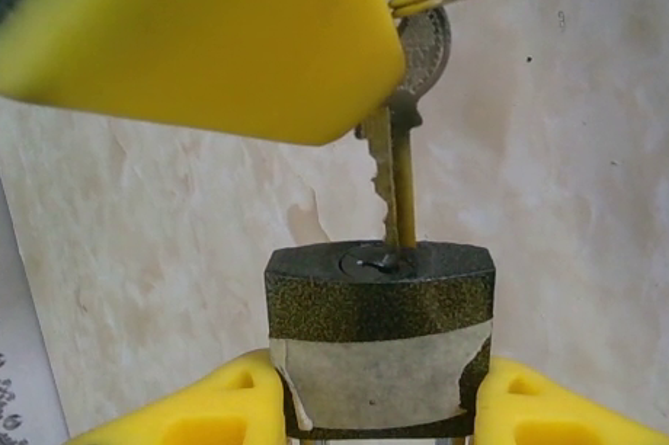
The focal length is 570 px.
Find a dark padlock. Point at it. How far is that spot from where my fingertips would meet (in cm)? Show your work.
Where the fingertips would meet: at (380, 391), depth ≈ 9.4 cm
Dark padlock: at (380, 348), depth ≈ 7.7 cm
Forward = object depth - fingertip depth = 7.7 - 9.4 = -1.7 cm
Right of the fingertips ≈ 0.0 cm
Down from the fingertips ≈ -1.2 cm
Total distance = sqrt(forward^2 + right^2 + down^2) = sqrt((-1.7)^2 + 0.0^2 + (-1.2)^2) = 2.1 cm
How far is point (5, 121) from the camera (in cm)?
53.6
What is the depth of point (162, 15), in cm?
4.4
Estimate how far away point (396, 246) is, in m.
0.082
